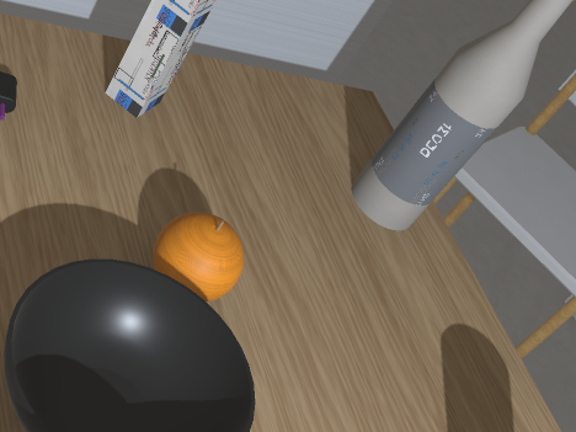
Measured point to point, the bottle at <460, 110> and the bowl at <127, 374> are 41 cm apart.
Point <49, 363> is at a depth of 63 cm.
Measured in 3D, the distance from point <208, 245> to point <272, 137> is 29 cm.
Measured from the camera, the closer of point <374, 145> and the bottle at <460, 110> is the bottle at <460, 110>.
